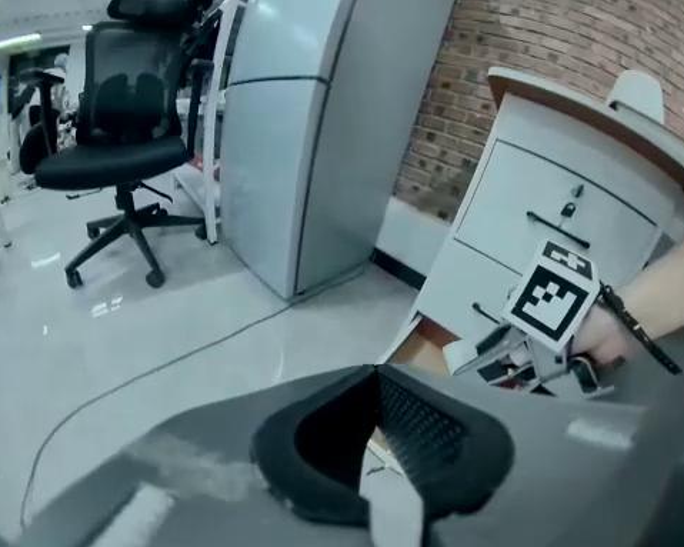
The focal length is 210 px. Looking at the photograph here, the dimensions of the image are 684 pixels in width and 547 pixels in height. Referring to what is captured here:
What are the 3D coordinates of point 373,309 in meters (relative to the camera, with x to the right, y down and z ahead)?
(0.122, 0.142, 0.837)

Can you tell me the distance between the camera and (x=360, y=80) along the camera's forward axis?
44.5 cm

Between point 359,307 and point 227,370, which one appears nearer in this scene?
point 227,370

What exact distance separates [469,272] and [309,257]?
19.80 inches

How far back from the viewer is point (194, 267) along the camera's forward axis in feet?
2.622

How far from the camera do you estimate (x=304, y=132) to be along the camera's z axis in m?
0.444

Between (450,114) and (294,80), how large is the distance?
63.9cm

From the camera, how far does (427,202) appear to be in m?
0.852

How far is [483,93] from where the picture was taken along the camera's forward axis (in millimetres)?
555

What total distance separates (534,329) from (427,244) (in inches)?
30.92

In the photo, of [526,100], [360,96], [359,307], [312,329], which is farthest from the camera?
[359,307]

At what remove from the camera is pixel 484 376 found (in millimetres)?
219

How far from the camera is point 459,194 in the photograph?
75.7 centimetres

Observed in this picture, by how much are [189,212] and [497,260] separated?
1.495 meters

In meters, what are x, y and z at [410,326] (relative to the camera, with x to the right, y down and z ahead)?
(0.161, 0.128, 0.492)

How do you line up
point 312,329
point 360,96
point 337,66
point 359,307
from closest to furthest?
point 337,66, point 360,96, point 312,329, point 359,307

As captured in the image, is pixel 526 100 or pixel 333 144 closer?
pixel 526 100

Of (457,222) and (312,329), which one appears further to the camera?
(312,329)

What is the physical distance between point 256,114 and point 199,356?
27.81 inches

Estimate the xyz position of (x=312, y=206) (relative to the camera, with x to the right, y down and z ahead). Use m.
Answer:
(-0.089, -0.193, 0.606)

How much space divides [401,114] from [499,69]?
54.5 cm

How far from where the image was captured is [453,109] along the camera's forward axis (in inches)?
25.62

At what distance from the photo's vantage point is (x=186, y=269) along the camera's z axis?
2.562 feet
